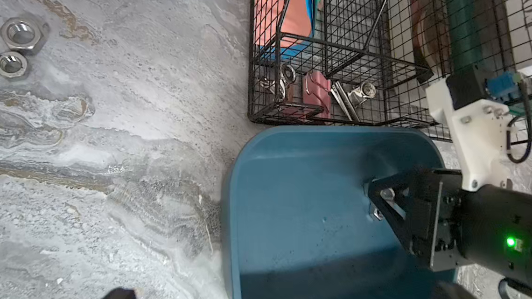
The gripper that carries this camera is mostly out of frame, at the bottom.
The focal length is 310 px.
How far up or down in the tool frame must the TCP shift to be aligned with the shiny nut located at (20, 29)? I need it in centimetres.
3.8 centimetres up
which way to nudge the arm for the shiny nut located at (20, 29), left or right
left
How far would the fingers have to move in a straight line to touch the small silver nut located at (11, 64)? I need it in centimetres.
26.2 centimetres
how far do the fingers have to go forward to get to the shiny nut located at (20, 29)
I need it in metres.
0.176 metres
